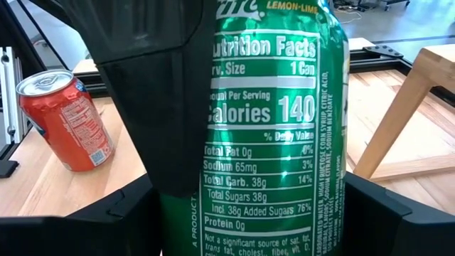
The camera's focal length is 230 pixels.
Question: Which way does the red can @ (55, 103) slide in the picture if it's pulled away from the green Sprite can @ (263, 210), left or right? Answer in JSON.
Answer: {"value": "left"}

Question: Which direction of camera yaw, right or left, would bring the red can @ (55, 103) closer to the middle of the image? Answer in JSON.
Answer: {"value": "left"}

